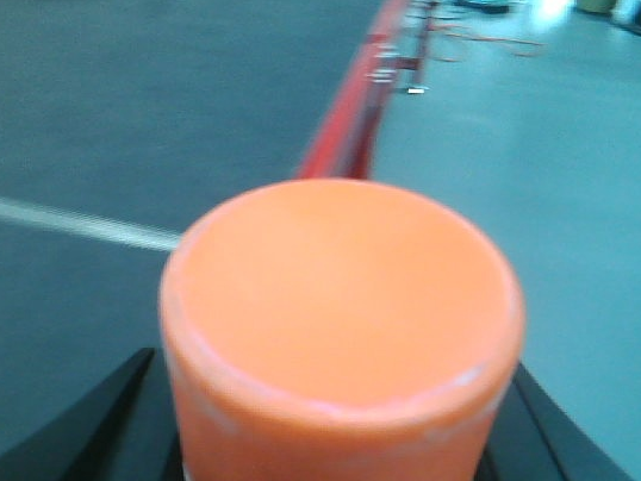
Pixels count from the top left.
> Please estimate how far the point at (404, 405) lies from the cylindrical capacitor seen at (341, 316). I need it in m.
0.016 metres
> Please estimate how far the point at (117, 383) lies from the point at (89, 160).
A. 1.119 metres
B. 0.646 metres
B.
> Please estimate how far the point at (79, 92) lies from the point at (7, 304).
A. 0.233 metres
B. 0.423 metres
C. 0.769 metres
B.
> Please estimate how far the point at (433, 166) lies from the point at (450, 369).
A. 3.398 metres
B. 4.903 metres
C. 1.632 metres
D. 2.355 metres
D.
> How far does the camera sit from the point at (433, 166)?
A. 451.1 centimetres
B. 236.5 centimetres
B.
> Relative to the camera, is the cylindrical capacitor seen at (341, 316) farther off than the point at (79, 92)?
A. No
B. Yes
A.
